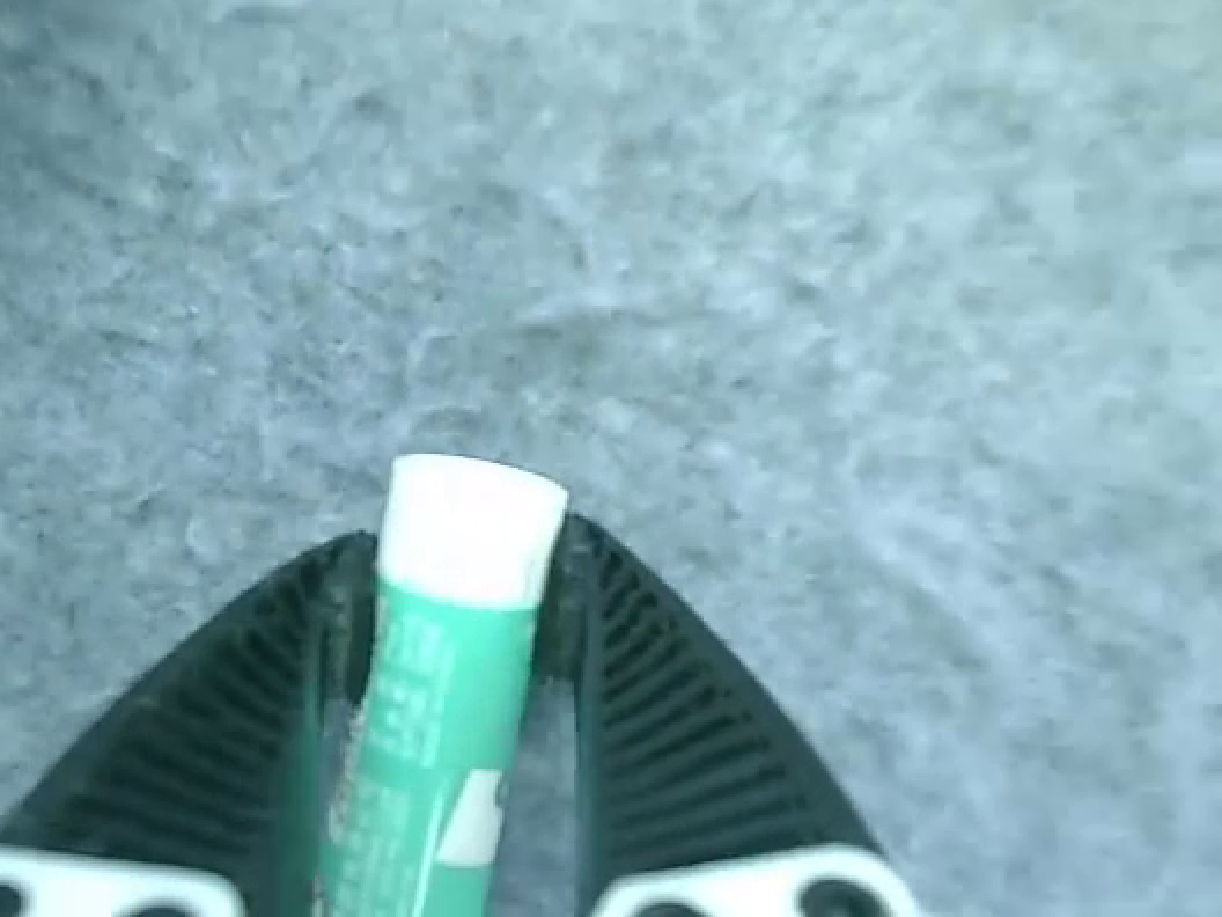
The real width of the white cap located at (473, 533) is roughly 20 mm.
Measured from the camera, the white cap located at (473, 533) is 115 mm away.
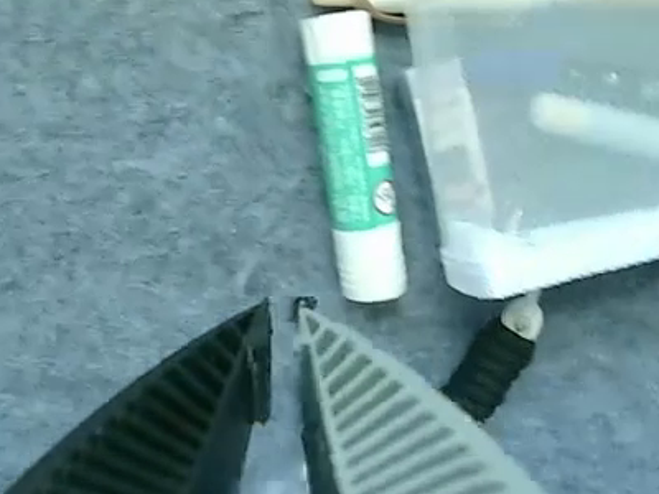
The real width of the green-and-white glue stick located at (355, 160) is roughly 19 mm.
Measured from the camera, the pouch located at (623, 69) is 224 mm away.
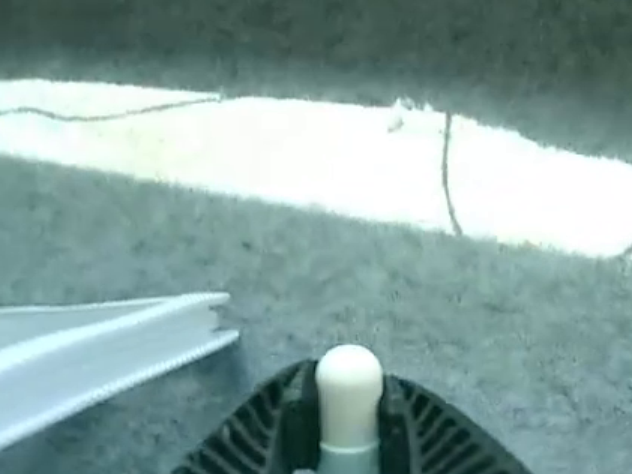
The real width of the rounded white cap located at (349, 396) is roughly 11 mm.
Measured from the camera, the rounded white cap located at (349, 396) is 119 mm away.
